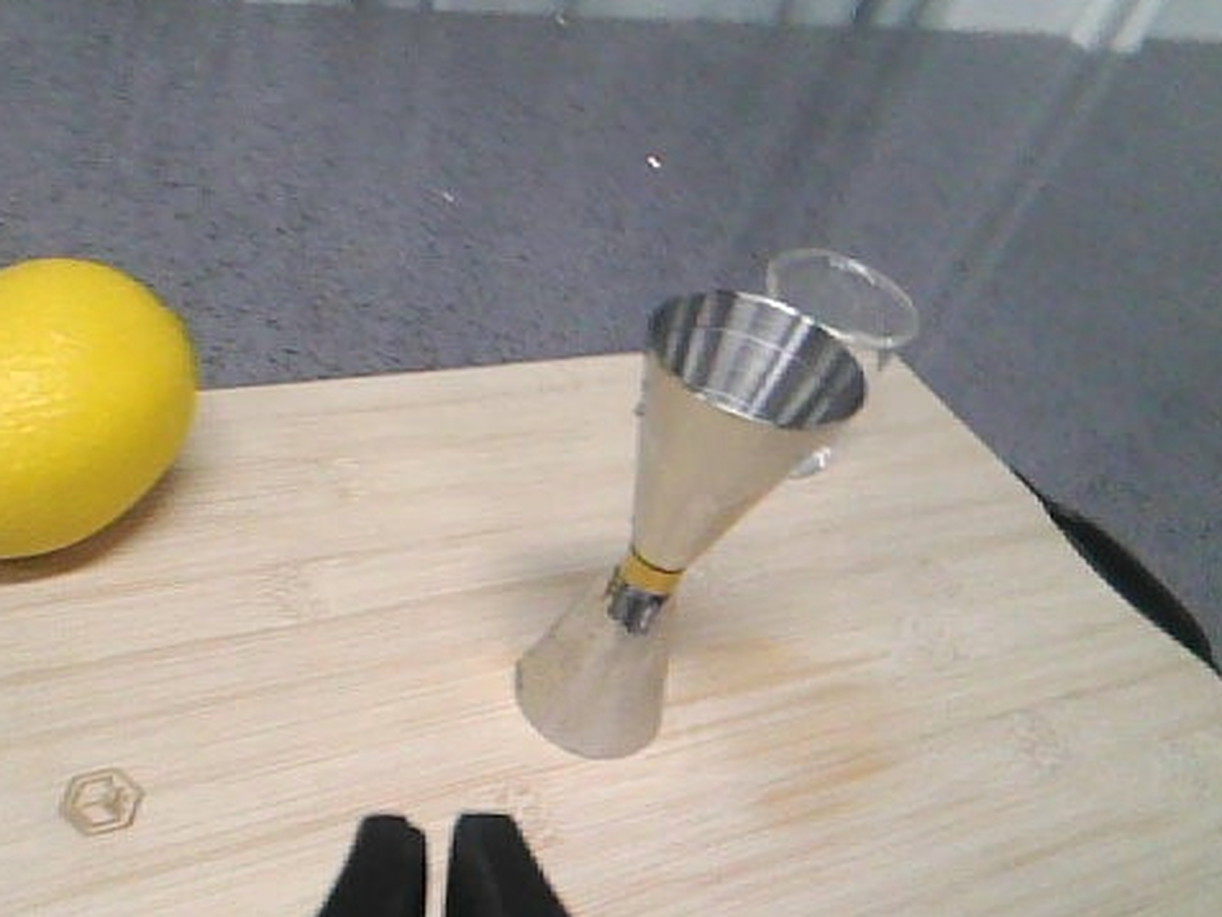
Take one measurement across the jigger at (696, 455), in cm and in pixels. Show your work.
Physical span: about 12.0 cm
Opposite edges: (531, 722), (788, 309)
Span in pixels = sqrt((788 - 531)^2 + (722 - 309)^2) = 486 px
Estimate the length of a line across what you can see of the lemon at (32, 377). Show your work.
Physical span: about 7.1 cm
Opposite edges: (32, 259), (32, 554)
Span in pixels = 554 - 259 = 295 px
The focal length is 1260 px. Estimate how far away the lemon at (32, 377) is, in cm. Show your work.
Distance = focal length * physical span / span in pixels = 1260 * 7.1 / 295 = 30.3 cm
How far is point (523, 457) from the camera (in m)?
0.402
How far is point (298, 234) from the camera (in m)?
0.498
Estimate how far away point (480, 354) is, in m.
0.465
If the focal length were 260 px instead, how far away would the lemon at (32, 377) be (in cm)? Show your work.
Distance = focal length * physical span / span in pixels = 260 * 7.1 / 295 = 6.3 cm
